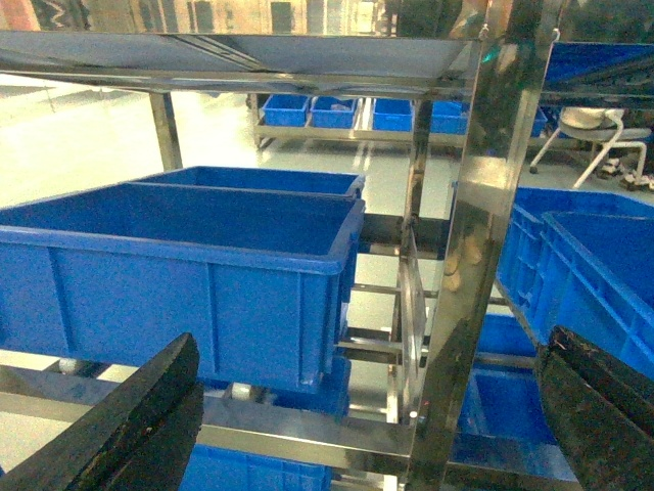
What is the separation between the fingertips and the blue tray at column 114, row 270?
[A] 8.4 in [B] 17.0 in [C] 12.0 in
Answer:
[B] 17.0 in
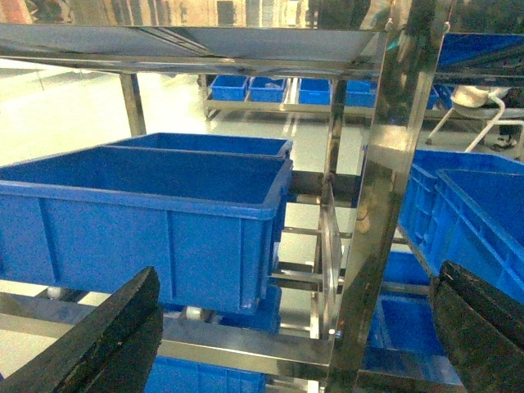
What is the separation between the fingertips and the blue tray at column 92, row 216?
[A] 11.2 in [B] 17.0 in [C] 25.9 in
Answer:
[B] 17.0 in
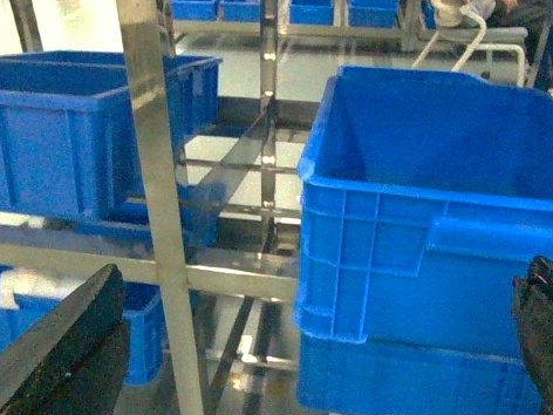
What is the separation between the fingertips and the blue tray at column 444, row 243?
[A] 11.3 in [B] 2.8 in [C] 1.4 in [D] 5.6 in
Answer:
[A] 11.3 in
